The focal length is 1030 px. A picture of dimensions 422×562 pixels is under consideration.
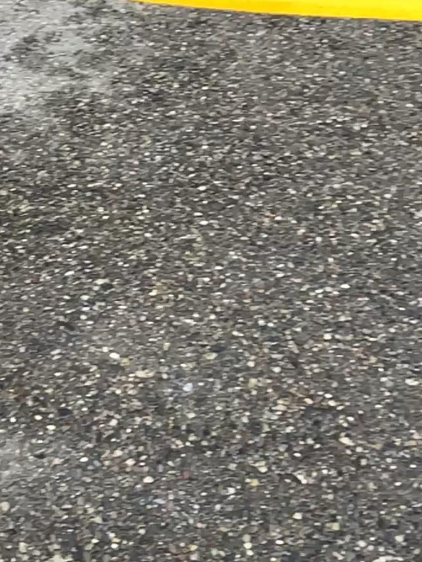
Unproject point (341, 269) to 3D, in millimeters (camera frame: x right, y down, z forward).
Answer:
(280, -27, 2271)

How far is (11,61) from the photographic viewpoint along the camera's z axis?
297cm

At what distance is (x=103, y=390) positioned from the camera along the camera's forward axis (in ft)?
6.47

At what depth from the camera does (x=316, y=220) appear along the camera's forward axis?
2397mm

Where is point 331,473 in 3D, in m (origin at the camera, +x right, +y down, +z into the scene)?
(0.20, 0.33, 1.84)

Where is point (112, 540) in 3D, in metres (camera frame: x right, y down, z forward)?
(-0.16, 0.42, 1.72)

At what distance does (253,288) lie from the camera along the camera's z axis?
221 cm

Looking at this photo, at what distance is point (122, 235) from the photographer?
2.33 m

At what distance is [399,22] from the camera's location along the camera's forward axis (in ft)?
10.5

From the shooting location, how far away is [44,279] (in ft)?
7.27

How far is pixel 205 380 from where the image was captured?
2.00 m

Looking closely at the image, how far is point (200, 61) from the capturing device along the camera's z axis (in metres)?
3.00
